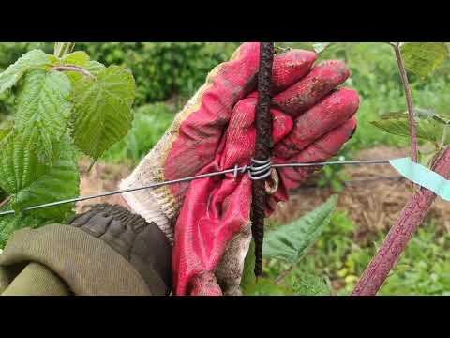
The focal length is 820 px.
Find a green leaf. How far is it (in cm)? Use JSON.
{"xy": [102, 110], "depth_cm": 70.6}
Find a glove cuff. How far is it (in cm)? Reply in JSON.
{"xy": [146, 205], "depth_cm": 73.8}
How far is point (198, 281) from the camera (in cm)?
66.8
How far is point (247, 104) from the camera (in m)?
0.687
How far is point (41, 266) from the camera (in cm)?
59.4
